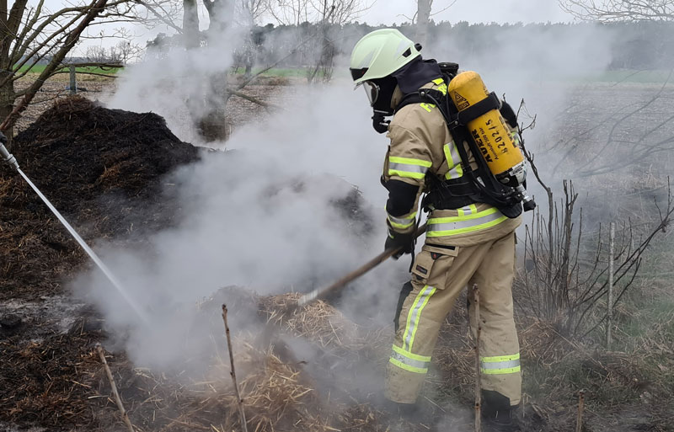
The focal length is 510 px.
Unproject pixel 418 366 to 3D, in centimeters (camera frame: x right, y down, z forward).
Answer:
(48, 88, 301)

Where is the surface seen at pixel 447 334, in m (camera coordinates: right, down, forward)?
(0.88, 0.95, 4.10)

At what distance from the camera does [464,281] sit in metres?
3.04

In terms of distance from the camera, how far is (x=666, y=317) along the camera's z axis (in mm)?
4312

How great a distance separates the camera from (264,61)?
9.23m

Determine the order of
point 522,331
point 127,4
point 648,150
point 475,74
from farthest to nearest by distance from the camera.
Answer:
1. point 648,150
2. point 127,4
3. point 522,331
4. point 475,74

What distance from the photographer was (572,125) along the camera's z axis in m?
10.1

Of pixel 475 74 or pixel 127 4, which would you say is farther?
pixel 127 4

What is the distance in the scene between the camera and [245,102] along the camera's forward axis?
18500mm

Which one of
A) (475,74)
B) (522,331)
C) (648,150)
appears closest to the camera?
(475,74)

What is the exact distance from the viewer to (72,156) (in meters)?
6.77

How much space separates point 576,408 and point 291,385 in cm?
187

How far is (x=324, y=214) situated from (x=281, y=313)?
2.03 meters

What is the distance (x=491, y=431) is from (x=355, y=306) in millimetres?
1760

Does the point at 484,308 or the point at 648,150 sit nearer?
the point at 484,308

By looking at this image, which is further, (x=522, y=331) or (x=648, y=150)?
(x=648, y=150)

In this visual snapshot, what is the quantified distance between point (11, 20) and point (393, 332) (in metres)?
5.38

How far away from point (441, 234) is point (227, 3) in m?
7.25

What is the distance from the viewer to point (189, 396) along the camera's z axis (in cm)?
307

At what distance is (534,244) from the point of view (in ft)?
19.6

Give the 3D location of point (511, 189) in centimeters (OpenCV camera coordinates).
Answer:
(99, -15, 292)

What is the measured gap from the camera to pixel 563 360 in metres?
3.71

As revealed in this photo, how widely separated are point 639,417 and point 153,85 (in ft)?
26.8
